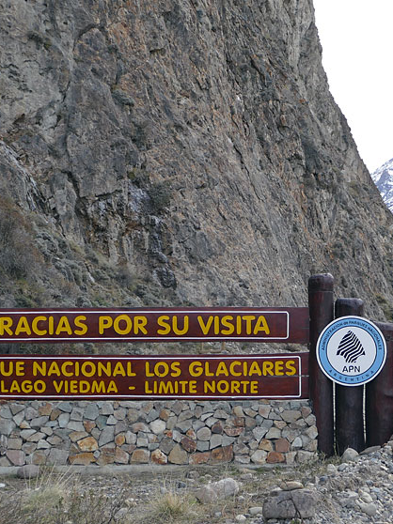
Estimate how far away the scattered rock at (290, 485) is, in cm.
561.3
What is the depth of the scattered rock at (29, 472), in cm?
700.8
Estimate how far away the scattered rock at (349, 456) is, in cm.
700.0
